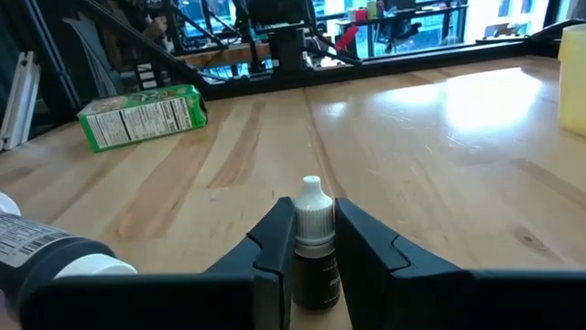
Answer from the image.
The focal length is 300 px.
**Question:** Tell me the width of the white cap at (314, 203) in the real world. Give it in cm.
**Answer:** 1.2

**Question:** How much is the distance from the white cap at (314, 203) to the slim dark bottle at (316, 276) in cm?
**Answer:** 2.5

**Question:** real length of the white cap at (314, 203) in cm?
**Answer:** 2.2

